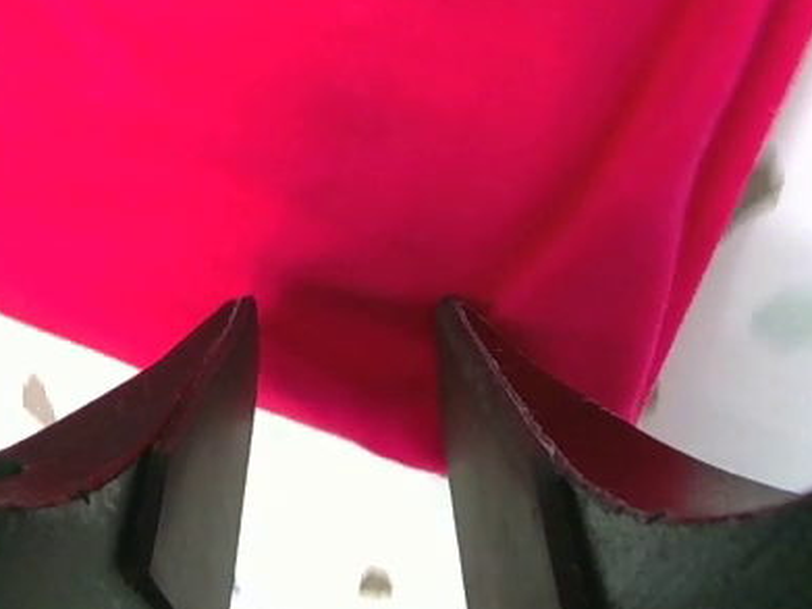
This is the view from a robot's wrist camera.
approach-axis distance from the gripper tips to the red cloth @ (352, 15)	25 millimetres.
